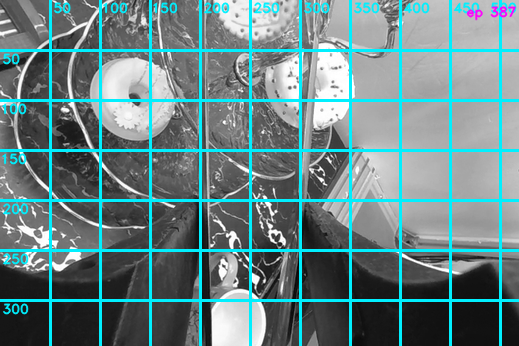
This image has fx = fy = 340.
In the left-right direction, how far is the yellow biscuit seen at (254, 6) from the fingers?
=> 0.2 centimeters right
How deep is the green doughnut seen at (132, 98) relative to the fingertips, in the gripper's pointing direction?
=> 12.5 centimeters
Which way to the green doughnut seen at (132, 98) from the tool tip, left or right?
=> left
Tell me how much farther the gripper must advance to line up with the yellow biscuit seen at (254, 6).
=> 6.5 centimeters
